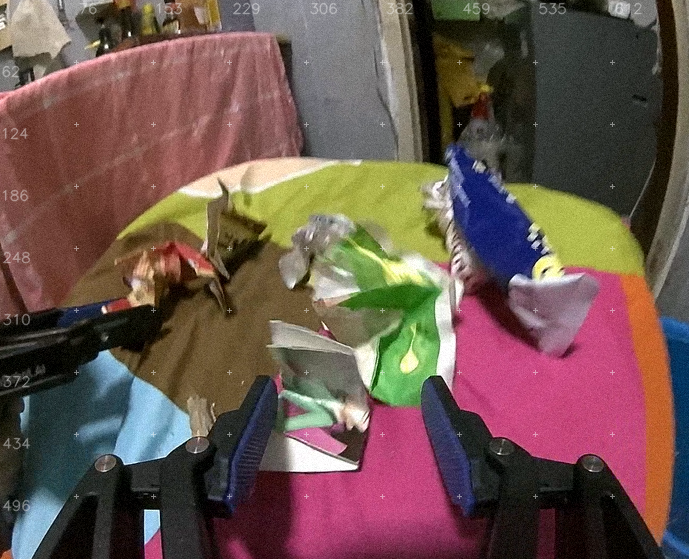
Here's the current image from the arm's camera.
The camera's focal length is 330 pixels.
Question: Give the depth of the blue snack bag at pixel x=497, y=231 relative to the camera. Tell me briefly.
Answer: Looks like 15.5 cm.

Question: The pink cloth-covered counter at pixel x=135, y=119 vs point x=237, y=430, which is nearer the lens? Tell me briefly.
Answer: Point x=237, y=430, I think.

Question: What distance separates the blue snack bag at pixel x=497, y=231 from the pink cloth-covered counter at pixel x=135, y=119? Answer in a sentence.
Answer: I'd say 41.4 cm.

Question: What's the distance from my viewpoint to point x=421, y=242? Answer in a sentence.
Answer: The camera is 22.1 cm from point x=421, y=242.

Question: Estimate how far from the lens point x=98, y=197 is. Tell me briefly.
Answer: Approximately 29.9 cm.

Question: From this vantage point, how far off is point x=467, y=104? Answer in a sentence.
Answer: The depth is 132.1 cm.

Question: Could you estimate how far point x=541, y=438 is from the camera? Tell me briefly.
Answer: Close to 9.8 cm.

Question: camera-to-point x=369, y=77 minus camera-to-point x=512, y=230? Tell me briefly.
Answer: 45.3 cm farther.

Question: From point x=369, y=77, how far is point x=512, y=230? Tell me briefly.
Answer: Roughly 61.2 cm.

